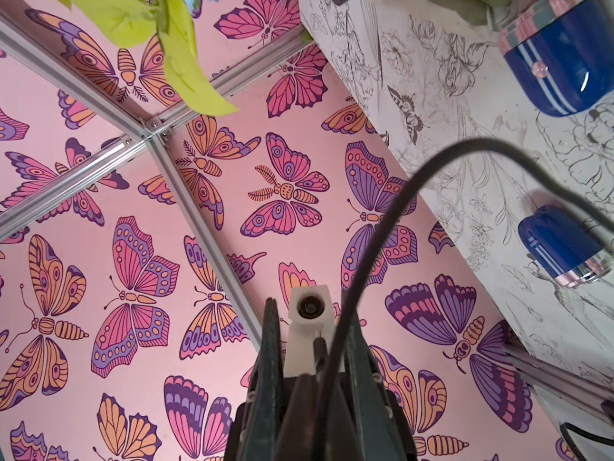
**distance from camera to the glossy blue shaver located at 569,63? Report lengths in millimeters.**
179 millimeters

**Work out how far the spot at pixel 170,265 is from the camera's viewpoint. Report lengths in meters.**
0.685 meters

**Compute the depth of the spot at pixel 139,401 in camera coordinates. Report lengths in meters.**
0.669 meters

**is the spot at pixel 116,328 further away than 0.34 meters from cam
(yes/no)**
yes

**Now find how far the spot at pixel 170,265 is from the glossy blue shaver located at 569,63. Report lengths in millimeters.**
689 millimeters

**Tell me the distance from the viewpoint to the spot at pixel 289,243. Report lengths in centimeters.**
67.4 centimeters

